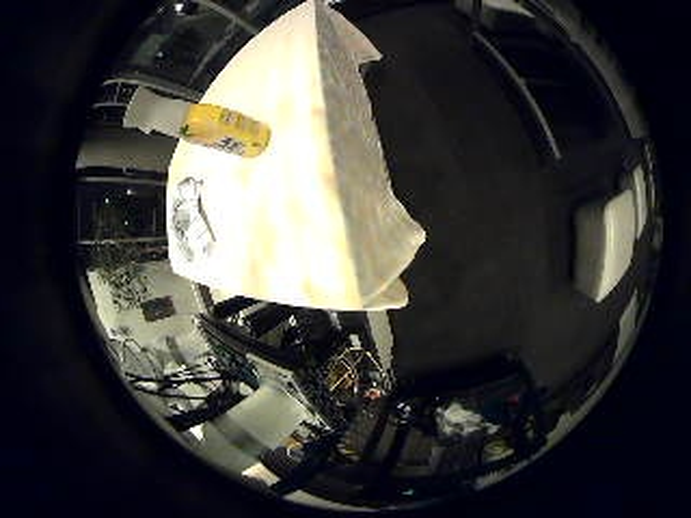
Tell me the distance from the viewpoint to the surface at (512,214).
0.649 meters
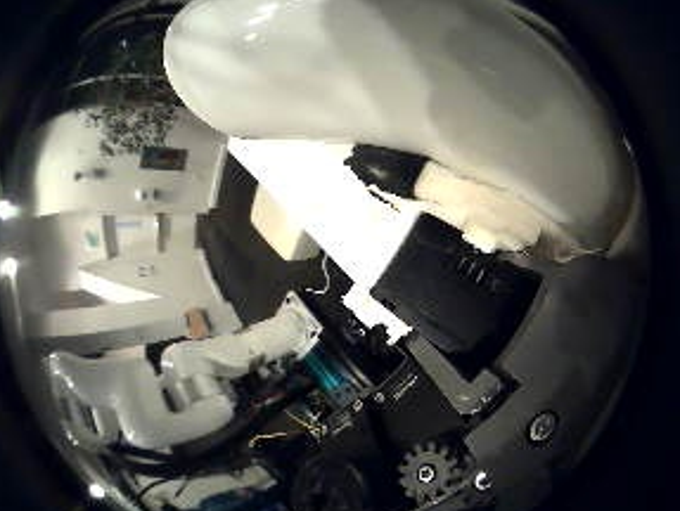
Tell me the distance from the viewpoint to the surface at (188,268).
2.310 meters
